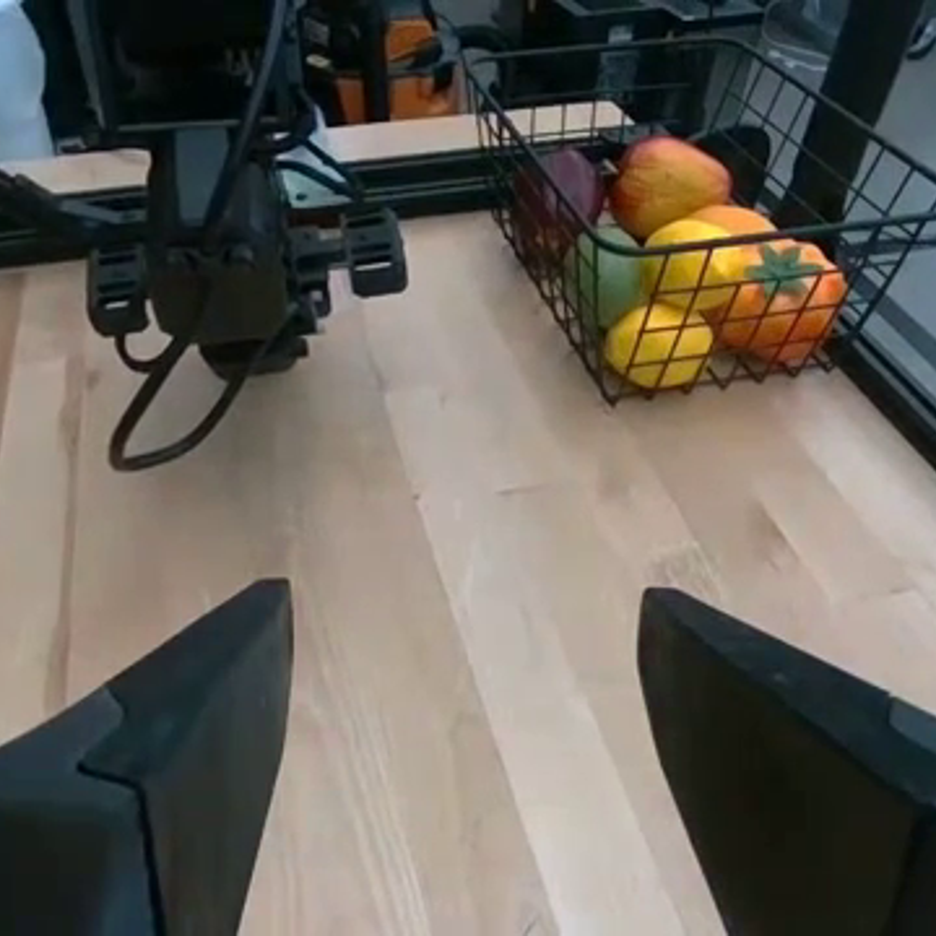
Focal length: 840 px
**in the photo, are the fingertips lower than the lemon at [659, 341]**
yes

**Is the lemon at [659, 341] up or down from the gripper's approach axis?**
down

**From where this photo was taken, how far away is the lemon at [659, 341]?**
around 50.6 centimeters

